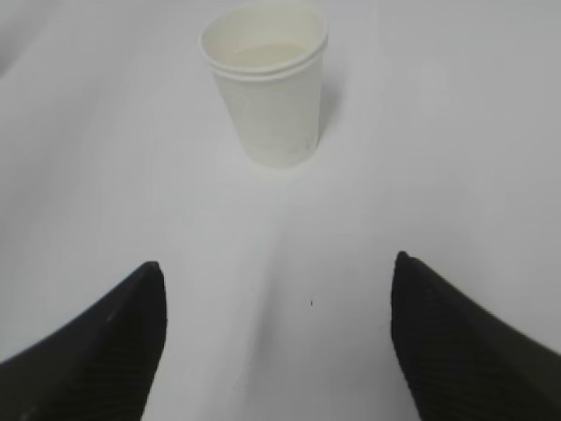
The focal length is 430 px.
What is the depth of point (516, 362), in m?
0.071
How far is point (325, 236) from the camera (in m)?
0.255
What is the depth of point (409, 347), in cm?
10.7
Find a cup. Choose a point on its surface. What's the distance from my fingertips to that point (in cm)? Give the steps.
Where the fingertips would meet: at (278, 284), depth ≈ 12.1 cm
Cup: at (264, 48), depth ≈ 27.6 cm
Ahead = object depth - fingertip depth = 27.6 - 12.1 = 15.5 cm
Right of the fingertips ≈ -1.0 cm
Down from the fingertips ≈ -11.9 cm
Distance = sqrt(ahead^2 + right^2 + down^2) = sqrt(15.5^2 + (-1.0)^2 + (-11.9)^2) = 19.6 cm
